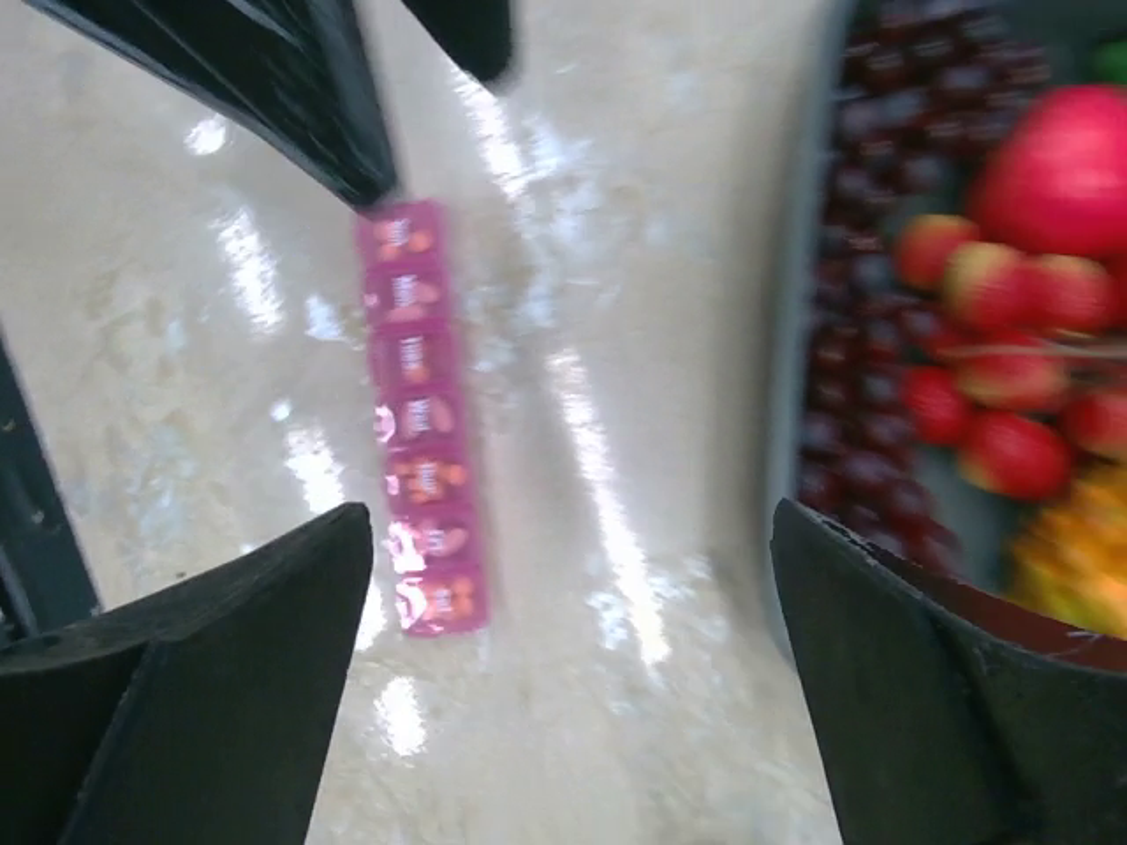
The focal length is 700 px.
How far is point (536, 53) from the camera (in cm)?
34.2
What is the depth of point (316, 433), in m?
0.333
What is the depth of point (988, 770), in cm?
7.1
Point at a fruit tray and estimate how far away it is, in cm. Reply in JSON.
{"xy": [1066, 30], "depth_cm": 34.2}
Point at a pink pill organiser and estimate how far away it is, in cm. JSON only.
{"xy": [432, 544], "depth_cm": 31.7}
